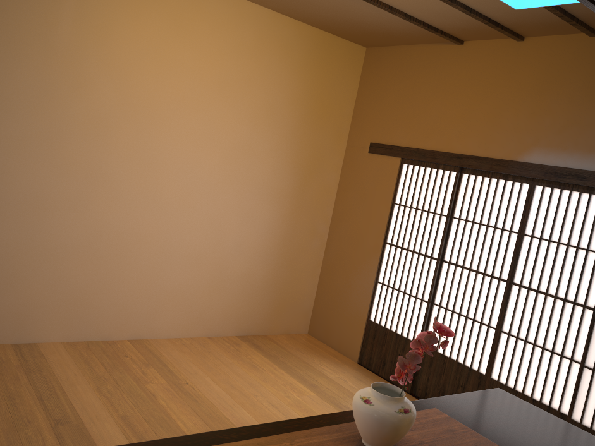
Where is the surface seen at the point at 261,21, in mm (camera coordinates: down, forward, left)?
(-1800, 4950, 321)

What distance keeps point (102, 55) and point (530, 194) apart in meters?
3.40

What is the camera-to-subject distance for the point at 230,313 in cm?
540

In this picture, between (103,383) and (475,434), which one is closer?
(475,434)

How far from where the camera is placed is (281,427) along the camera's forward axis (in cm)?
171

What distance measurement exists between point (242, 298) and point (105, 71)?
95.0 inches

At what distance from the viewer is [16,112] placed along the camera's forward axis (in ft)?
13.0

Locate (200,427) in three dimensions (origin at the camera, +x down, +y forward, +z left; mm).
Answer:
(1298, 3588, 616)

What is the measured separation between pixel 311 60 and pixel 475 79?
1571 mm

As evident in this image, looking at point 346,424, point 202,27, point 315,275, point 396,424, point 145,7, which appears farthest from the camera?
point 315,275

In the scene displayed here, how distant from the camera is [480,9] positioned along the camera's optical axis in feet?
12.7

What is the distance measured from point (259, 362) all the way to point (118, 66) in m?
2.71

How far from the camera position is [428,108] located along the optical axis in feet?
16.4

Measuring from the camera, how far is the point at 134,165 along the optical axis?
179 inches

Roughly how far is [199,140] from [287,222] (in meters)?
1.26

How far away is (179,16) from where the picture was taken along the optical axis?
14.8ft

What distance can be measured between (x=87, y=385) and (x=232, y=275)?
1.78m

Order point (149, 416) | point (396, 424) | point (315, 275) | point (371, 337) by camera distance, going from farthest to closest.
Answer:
point (315, 275)
point (371, 337)
point (149, 416)
point (396, 424)

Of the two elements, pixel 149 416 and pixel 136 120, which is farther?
pixel 136 120

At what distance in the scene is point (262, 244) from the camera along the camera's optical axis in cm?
545

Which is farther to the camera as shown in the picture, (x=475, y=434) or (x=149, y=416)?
(x=149, y=416)

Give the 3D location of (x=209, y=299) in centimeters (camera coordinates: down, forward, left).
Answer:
(71, 523, 82)

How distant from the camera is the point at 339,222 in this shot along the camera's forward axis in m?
5.79
